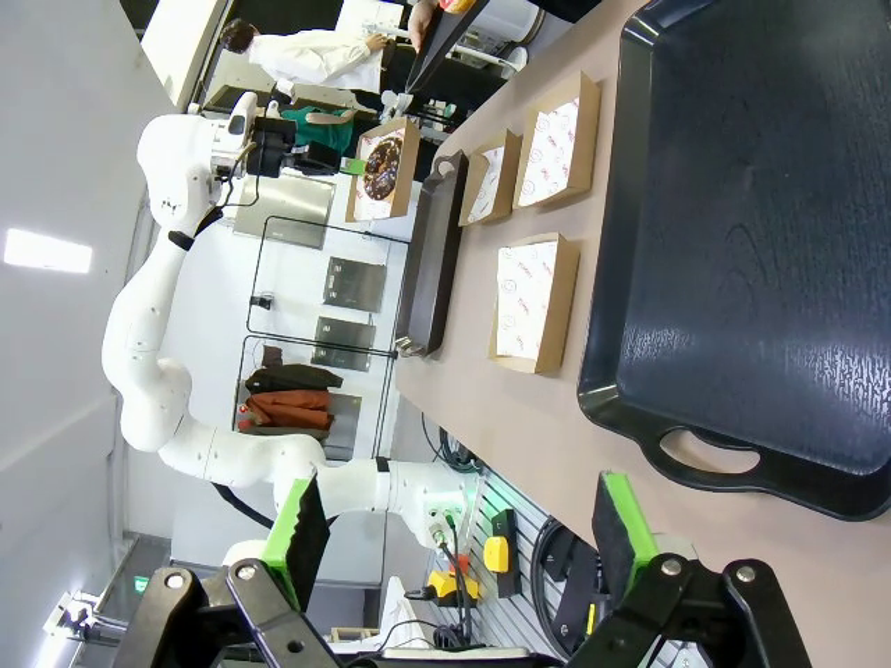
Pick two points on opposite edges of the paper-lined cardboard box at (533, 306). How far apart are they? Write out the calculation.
Actual span ≈ 15.2 cm
Endpoints: (525, 372), (542, 234)
Span in the image = sqrt((542 - 525)^2 + (372 - 234)^2) = 139 px
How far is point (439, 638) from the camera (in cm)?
90.8
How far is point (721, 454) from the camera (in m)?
0.28
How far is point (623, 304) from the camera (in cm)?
40.6
